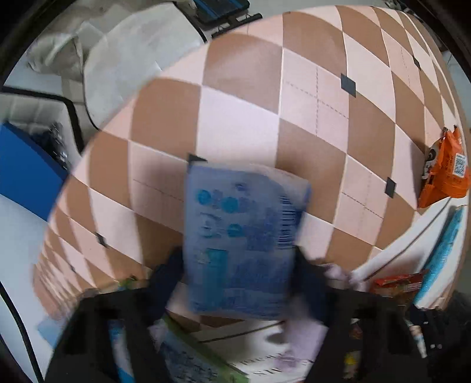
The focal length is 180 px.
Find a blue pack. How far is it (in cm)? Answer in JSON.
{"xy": [243, 213], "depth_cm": 8.3}
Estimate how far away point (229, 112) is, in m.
0.100
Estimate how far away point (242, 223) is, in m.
0.084
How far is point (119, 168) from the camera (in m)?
0.111
